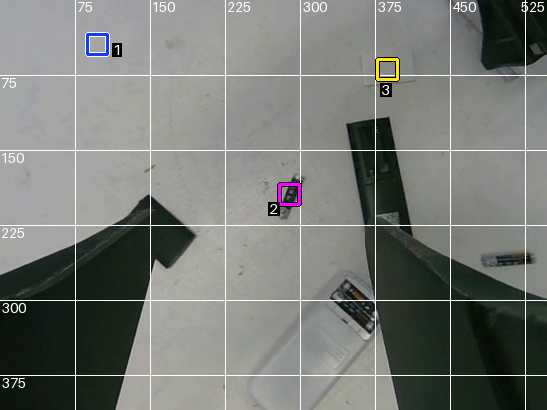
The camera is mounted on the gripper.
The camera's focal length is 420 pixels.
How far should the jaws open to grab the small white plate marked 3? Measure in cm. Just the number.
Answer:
5.0
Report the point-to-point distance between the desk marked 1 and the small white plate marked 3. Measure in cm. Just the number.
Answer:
29.2
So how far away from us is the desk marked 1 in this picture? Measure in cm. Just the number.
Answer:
42.4
